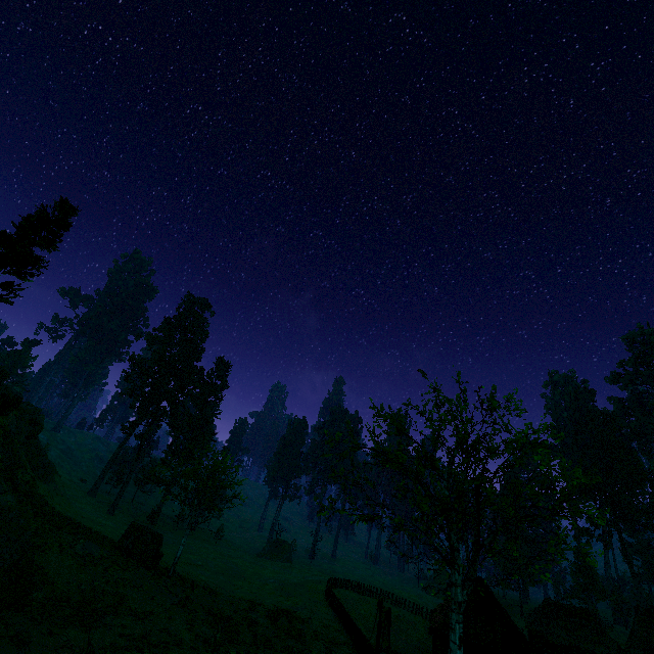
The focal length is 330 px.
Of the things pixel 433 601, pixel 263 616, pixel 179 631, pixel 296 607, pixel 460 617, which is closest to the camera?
pixel 460 617

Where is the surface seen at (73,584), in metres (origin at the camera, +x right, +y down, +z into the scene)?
(-14.56, 14.74, 18.75)

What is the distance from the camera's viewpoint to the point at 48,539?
20406mm

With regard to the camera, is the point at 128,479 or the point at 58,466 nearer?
the point at 128,479

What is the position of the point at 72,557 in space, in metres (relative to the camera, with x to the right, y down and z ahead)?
(-15.84, 14.31, 20.31)

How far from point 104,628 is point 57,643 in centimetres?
274

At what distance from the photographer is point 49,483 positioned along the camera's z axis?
31.5 m

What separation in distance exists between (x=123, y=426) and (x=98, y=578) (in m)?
32.4

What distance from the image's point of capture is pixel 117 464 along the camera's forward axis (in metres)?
77.8

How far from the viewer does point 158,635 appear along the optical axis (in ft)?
59.0

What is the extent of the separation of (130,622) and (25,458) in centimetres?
2008

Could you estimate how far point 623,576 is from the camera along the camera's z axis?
246 ft

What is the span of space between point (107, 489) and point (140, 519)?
63.3 feet

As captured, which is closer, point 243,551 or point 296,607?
point 296,607

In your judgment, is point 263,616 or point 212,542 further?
point 212,542

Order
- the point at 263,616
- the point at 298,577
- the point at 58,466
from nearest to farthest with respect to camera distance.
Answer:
1. the point at 263,616
2. the point at 298,577
3. the point at 58,466

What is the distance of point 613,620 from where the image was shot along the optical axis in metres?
63.2

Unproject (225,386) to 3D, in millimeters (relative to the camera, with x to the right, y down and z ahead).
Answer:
(-22174, 13037, 71312)

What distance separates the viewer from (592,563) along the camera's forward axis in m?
16.5

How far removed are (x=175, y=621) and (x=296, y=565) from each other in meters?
50.6

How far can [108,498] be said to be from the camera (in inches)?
2447

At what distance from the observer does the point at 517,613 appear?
198ft

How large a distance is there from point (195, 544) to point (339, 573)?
29.5 meters
